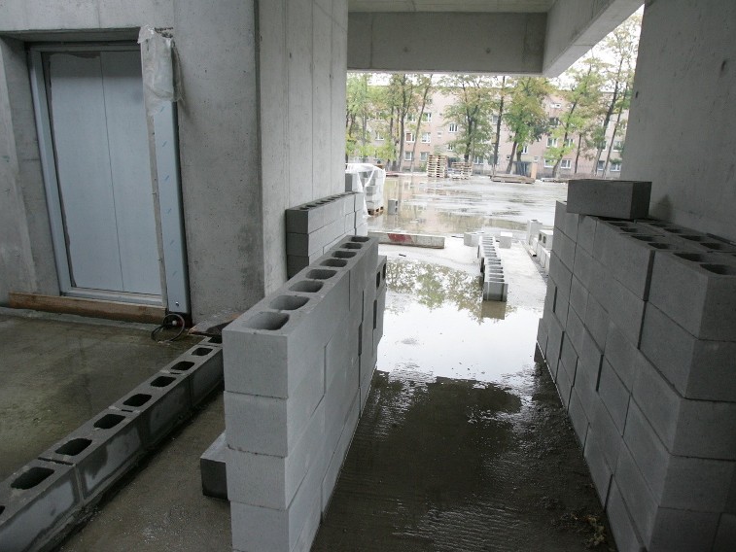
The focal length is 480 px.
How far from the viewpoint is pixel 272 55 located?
17.4 feet

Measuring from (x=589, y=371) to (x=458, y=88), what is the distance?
43.6 m

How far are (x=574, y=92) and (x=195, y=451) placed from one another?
140 feet

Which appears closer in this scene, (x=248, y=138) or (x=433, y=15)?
(x=248, y=138)

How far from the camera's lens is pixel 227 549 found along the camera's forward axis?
264 centimetres

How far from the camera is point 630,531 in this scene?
2549 mm

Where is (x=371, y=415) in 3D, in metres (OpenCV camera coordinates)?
(0.03, 1.16, 4.01)

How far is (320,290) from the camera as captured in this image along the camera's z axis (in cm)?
268

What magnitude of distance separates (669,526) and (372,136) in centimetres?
5228

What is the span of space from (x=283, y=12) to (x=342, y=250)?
3323 millimetres

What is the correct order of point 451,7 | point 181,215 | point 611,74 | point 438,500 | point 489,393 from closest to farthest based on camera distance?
point 438,500 < point 489,393 < point 181,215 < point 451,7 < point 611,74

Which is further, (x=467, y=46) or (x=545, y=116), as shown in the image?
(x=545, y=116)

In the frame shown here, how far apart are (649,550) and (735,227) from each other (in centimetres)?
207

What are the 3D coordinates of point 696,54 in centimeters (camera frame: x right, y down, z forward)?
(259, -175, 372)

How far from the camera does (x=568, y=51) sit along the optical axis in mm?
8059

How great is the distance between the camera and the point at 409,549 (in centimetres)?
264

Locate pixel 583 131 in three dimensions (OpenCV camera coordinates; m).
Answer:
(18.49, -12.36, 40.66)

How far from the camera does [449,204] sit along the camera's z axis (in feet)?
69.2

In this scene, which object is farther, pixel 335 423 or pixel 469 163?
pixel 469 163

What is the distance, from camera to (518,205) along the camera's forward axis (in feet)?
71.9

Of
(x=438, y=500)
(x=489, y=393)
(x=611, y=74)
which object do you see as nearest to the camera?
(x=438, y=500)

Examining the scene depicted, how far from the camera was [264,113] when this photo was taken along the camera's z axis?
520cm

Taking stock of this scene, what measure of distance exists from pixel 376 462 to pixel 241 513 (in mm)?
1312
